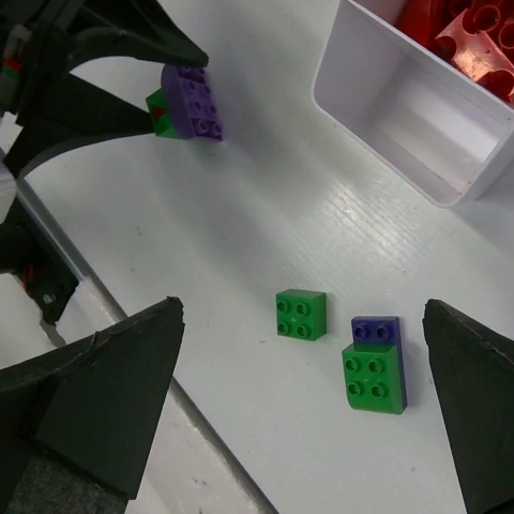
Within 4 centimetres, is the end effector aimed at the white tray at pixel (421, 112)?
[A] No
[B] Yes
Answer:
A
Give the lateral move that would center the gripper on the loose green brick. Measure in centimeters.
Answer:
Left: 0.6 centimetres.
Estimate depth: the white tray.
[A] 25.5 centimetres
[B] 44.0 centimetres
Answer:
A
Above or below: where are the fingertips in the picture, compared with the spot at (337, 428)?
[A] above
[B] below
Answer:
A
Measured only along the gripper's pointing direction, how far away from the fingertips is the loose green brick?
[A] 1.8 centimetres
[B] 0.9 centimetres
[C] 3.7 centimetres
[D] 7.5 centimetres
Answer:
D
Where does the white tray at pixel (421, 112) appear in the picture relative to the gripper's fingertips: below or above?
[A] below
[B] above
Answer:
B
